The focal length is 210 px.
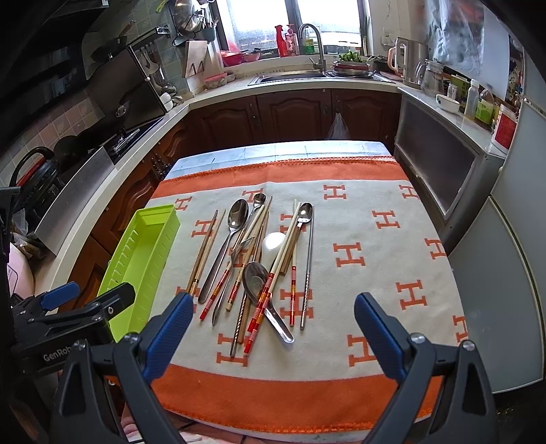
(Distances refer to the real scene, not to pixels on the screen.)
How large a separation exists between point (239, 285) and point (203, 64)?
1405mm

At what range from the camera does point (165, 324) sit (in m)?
0.081

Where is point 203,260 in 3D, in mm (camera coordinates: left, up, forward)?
(122, -44, 344)

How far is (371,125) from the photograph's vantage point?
906 millimetres

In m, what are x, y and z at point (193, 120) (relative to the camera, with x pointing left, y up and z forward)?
(0.428, 0.609, 0.934)

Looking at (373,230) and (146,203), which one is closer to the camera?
(373,230)

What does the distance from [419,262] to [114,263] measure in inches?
22.06

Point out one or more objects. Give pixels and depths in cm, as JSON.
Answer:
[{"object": "steel spoon", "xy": [255, 277], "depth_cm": 29.3}]

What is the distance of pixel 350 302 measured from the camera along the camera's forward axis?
0.266m

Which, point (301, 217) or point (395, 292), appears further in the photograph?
point (301, 217)

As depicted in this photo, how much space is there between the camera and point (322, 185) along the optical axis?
1.394ft

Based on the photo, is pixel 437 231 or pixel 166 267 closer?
pixel 166 267

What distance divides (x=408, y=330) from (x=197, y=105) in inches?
46.18

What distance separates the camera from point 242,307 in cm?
28.0

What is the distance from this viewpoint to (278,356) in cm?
23.5

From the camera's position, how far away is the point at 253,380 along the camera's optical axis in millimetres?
216

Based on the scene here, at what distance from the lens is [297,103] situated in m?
0.867

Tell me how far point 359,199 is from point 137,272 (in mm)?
471
